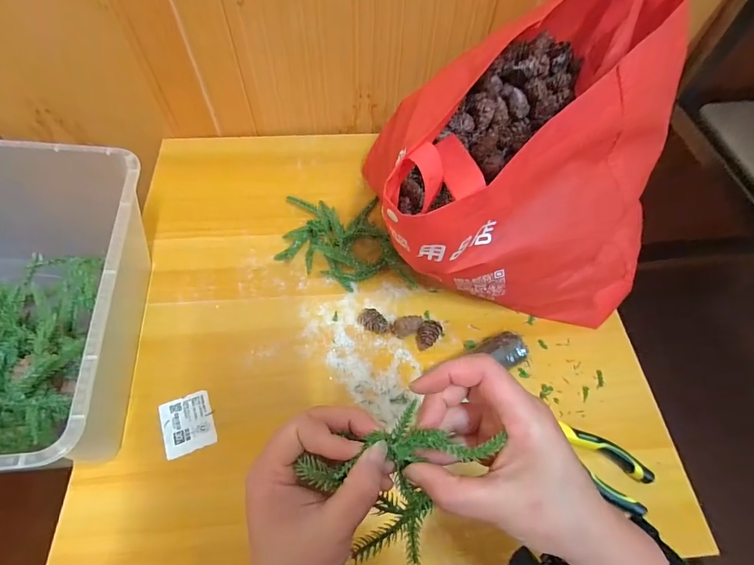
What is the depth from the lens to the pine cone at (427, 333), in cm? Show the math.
Edge pixels: (426, 319), (426, 349)
Physical span across the view ≈ 3.4 cm
Span in the image = 349 - 319 = 30 px
Focal length ≈ 390 px
Distance = focal length · physical span / span in the image = 390 · 3.4 / 30 = 44.2 cm
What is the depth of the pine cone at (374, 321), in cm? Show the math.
Edge pixels: (362, 309), (389, 332)
Physical span across the view ≈ 3.9 cm
Span in the image = √((389 - 362)² + (332 - 309)²) = 35 px
Distance = focal length · physical span / span in the image = 390 · 3.9 / 35 = 43.5 cm
